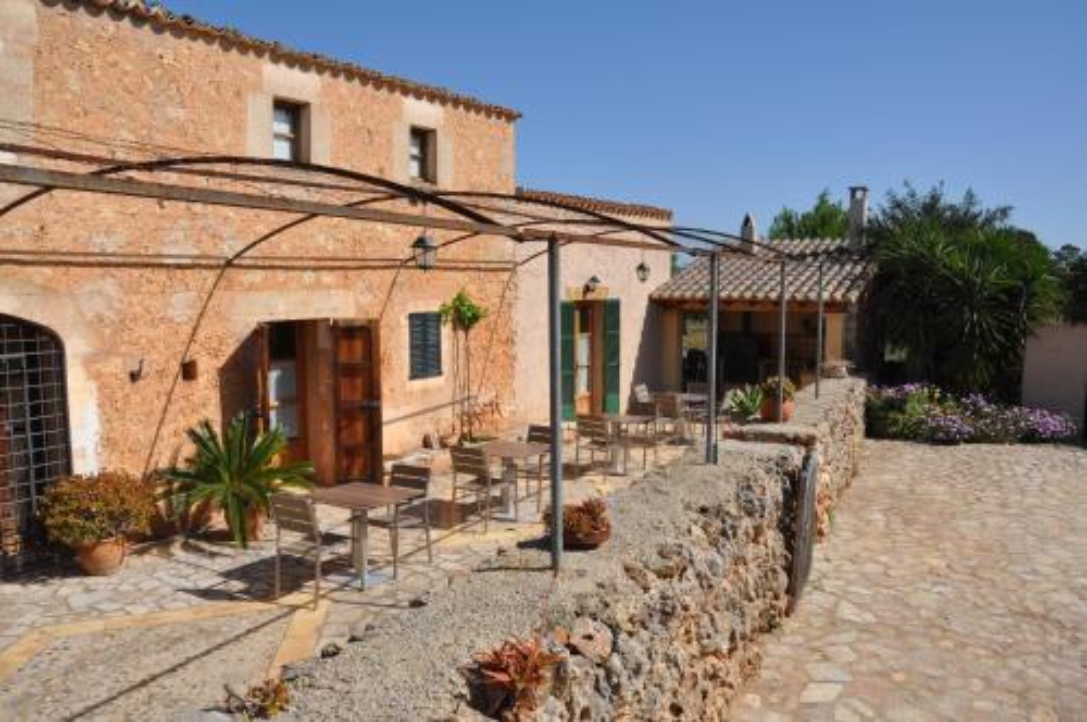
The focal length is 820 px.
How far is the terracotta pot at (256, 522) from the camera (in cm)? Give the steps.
Opposite edges: (255, 508), (255, 541)
True size ≈ 31.8 cm
Apparent size = 541 - 508 = 33 px
Distance from the camera = focal length · true size / apparent size = 820 · 31.8 / 33 = 790.2 cm
